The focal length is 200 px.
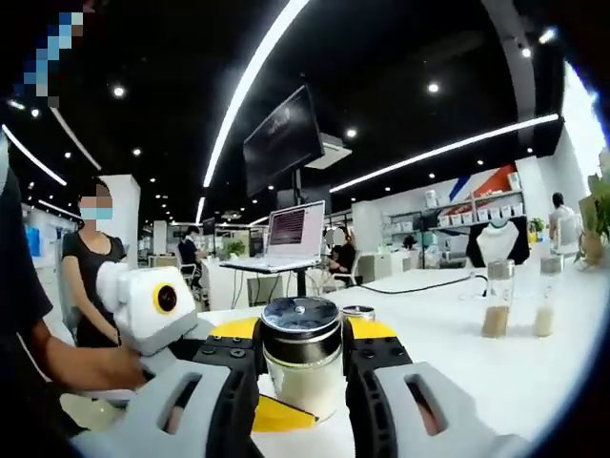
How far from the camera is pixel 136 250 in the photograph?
12.109 feet

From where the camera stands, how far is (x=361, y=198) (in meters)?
5.904

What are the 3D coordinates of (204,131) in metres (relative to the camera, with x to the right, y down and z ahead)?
(-1.688, -1.664, 2.857)

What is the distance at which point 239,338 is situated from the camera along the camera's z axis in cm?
7.6

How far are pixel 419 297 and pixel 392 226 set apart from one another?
5275 millimetres

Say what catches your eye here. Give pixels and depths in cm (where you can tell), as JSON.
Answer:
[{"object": "laptop", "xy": [294, 234], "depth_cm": 88.8}, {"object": "mannequin bust", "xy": [496, 243]}, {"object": "hanging monitor", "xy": [284, 139], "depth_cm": 81.4}]

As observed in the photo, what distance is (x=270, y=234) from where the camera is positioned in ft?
3.298

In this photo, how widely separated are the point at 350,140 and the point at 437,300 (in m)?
3.673

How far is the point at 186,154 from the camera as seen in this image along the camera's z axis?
341.1 cm

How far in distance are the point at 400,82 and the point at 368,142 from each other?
5.441 feet

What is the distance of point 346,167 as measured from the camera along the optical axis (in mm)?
4637

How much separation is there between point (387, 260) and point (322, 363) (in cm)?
355.9

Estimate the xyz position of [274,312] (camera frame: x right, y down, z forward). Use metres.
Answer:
(-0.017, 0.048, 0.108)

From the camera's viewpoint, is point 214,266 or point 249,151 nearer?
point 249,151

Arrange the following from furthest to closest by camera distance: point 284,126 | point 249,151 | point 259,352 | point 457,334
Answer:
point 249,151 → point 284,126 → point 457,334 → point 259,352

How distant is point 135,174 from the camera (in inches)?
141.91

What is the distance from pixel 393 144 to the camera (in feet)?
11.788

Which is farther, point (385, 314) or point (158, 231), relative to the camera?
point (158, 231)
